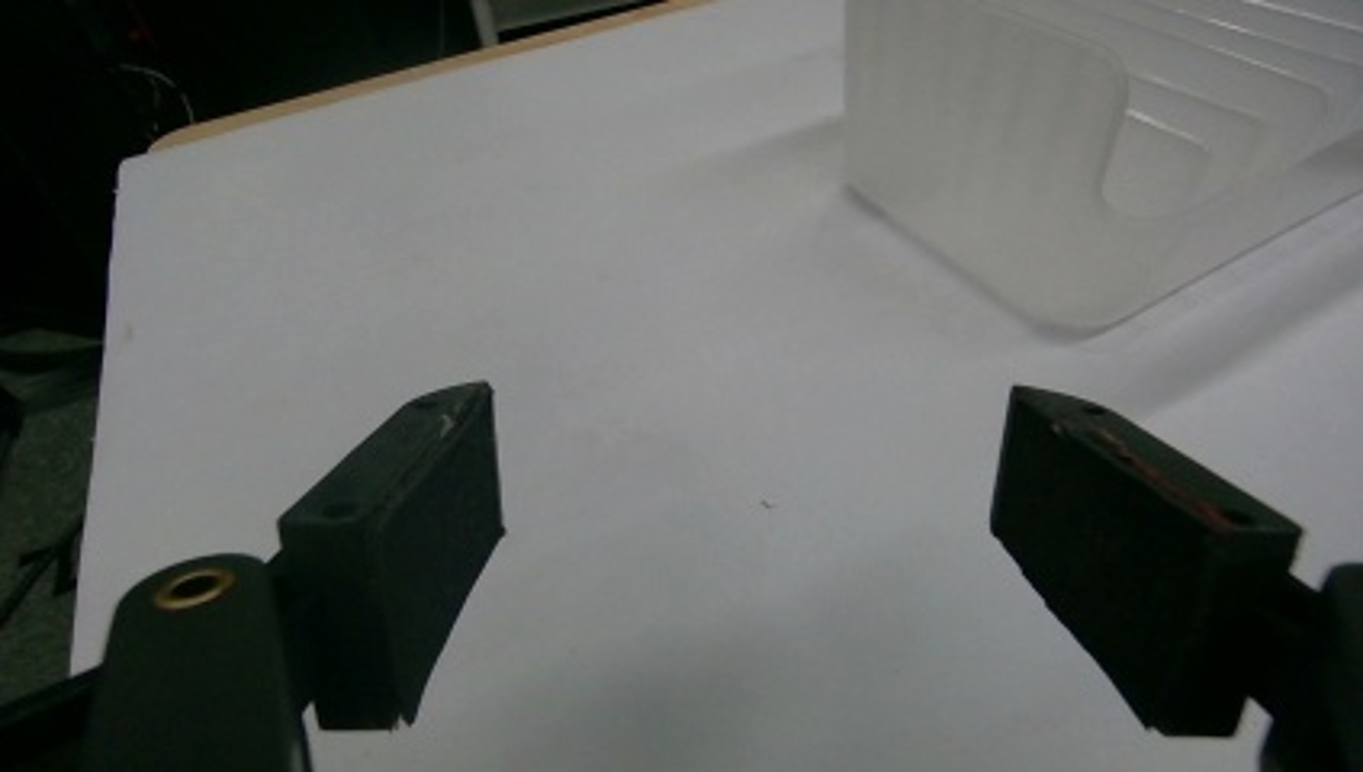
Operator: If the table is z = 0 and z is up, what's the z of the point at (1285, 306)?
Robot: It's 0.000 meters up.
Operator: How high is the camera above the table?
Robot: The camera is at 0.170 meters.
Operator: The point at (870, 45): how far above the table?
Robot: Its height is 0.069 meters.
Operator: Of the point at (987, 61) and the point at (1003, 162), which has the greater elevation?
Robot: It's the point at (987, 61).
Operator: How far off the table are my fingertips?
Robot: I'd estimate 0.082 meters.
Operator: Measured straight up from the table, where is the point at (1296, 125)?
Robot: It's 0.052 meters up.
